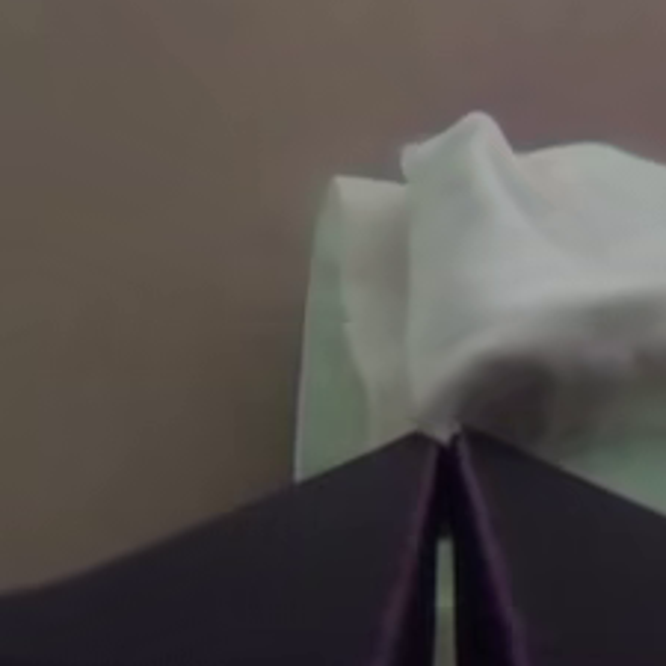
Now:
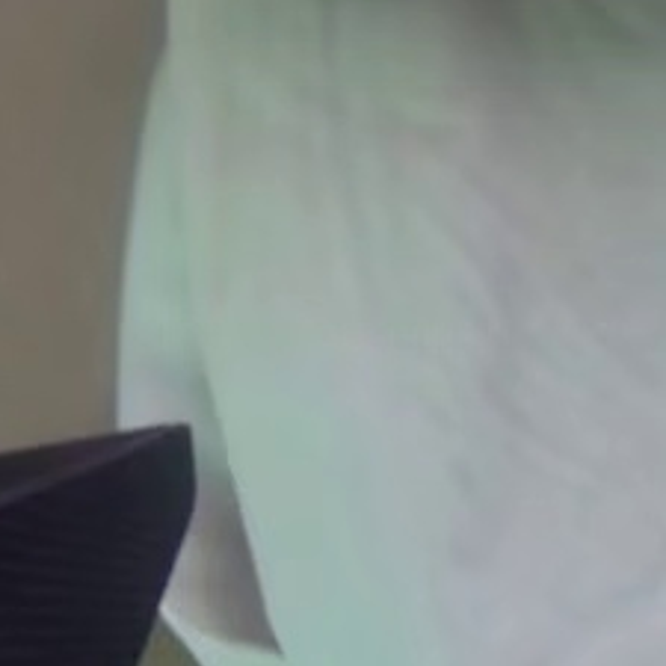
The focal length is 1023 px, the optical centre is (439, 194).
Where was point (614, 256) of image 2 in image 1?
out of view
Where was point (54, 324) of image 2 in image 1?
out of view
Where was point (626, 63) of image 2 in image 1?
out of view
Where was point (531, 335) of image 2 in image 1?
out of view
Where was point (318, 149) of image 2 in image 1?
out of view
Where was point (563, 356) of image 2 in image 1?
out of view
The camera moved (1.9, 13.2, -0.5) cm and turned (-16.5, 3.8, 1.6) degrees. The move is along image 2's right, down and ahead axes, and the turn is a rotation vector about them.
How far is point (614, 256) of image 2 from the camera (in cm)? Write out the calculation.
In image 1: out of view, so can't triangulate
Depth: about 20.9 cm
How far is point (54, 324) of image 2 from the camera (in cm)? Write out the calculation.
In image 1: out of view, so can't triangulate
Depth: about 17.1 cm
